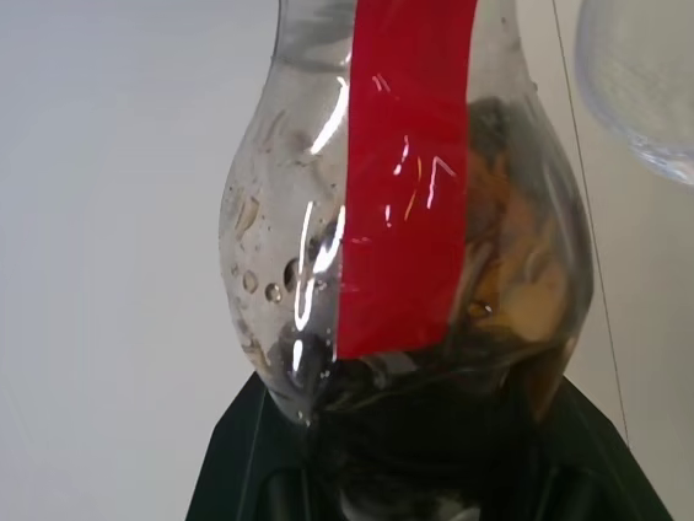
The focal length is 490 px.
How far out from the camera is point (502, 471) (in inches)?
2.57

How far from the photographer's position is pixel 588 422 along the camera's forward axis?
6.9 cm

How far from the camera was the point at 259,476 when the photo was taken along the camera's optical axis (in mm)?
59

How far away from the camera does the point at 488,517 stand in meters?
0.069

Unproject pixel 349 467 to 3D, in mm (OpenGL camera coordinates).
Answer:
(0, -27, -61)

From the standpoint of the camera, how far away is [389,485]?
62mm

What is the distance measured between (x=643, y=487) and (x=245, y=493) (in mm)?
52

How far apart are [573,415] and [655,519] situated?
0.051ft

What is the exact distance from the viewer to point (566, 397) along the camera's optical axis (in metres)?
0.072

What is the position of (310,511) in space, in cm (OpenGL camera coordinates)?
(-0.5, -3.3, -6.2)

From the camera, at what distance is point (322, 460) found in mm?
62

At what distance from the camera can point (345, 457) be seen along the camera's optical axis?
0.061 metres

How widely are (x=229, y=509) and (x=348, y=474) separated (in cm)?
1.5

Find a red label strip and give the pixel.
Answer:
(408, 176)
